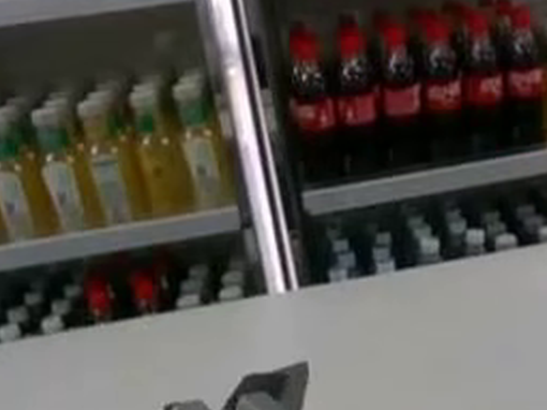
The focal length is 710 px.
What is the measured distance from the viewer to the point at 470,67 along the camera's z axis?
1121mm

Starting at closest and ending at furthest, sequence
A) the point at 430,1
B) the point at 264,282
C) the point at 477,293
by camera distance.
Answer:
1. the point at 477,293
2. the point at 264,282
3. the point at 430,1

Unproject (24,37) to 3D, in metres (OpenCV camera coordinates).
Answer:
(-0.444, -0.308, 1.454)

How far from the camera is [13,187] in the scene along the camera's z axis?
1191 millimetres

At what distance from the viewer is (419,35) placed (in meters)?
1.15

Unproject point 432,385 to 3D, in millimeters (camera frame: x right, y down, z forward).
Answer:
(106, 121, 466)

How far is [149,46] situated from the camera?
1.46 meters

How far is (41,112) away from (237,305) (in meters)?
0.66

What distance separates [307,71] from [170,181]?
0.28 meters

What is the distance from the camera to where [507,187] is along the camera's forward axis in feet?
4.54

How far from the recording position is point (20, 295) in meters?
1.40

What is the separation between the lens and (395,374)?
19.18 inches

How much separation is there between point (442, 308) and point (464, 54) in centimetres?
67.6

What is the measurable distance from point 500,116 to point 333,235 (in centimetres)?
39.3

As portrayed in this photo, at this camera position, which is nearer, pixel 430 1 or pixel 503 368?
pixel 503 368

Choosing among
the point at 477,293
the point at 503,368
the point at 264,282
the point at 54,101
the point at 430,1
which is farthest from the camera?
the point at 430,1

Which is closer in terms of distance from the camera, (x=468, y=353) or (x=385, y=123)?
(x=468, y=353)

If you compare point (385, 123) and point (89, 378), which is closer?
point (89, 378)

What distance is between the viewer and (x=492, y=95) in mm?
1123

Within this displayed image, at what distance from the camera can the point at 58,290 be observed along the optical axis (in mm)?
1394

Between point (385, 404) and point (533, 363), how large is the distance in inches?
4.14

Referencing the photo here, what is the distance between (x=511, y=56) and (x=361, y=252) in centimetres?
44.3

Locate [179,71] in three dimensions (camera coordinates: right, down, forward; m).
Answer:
(-0.155, -0.232, 1.316)
